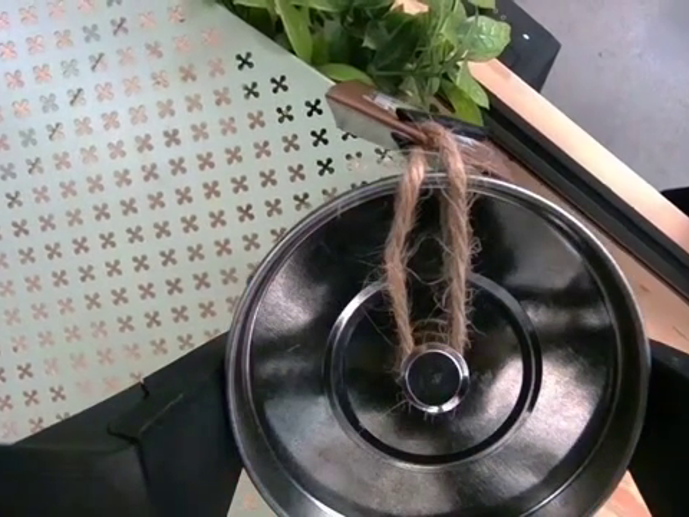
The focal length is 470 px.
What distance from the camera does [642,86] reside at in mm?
1010

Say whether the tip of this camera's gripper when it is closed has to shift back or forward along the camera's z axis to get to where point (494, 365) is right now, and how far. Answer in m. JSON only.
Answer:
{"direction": "back", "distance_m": 0.020}

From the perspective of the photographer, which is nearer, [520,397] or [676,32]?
[520,397]

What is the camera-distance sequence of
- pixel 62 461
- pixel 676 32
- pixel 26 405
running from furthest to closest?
pixel 676 32 → pixel 26 405 → pixel 62 461

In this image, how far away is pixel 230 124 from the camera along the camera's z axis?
0.184 m

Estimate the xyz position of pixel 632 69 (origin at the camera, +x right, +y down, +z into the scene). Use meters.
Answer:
(0.665, -0.437, 1.011)

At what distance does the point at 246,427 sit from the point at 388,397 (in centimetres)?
2.6

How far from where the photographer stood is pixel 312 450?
9.0cm

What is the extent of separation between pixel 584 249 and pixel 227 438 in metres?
0.072

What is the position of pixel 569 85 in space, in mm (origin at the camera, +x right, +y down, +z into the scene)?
(521, -402, 1032)

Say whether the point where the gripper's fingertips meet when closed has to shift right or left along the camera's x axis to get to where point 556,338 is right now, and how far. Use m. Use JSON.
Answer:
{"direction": "right", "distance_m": 0.019}

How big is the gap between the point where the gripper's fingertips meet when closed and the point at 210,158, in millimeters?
121

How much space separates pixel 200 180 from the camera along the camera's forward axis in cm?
18.7

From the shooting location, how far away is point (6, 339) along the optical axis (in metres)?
0.198

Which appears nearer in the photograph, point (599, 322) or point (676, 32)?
point (599, 322)

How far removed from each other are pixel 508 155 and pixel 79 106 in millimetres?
232

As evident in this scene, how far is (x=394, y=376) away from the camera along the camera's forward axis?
8.9cm

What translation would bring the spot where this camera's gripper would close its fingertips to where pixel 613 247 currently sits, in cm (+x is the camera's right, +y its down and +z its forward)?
(15.6, -2.6, 18.3)

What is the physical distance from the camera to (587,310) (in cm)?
8.3

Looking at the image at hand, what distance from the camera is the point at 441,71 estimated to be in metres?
0.175

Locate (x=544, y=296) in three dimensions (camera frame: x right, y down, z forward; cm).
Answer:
(3.8, 0.7, 8.5)

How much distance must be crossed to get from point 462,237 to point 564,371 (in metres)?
0.033

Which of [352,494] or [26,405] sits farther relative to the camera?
[26,405]

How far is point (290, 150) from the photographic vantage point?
181 mm

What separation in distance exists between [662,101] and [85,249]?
122.0 cm

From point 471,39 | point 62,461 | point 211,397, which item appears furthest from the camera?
point 471,39

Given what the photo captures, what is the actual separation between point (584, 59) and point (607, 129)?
17.1cm
